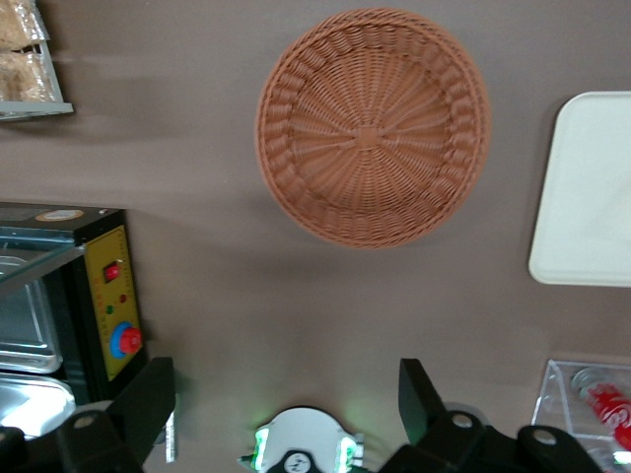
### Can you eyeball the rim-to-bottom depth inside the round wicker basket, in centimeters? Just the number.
4.8

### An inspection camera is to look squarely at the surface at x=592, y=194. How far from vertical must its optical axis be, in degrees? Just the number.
0

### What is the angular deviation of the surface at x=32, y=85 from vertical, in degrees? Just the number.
75

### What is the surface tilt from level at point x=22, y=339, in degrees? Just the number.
4

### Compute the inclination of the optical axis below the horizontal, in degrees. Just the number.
70

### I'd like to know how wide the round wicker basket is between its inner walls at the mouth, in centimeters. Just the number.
27.4

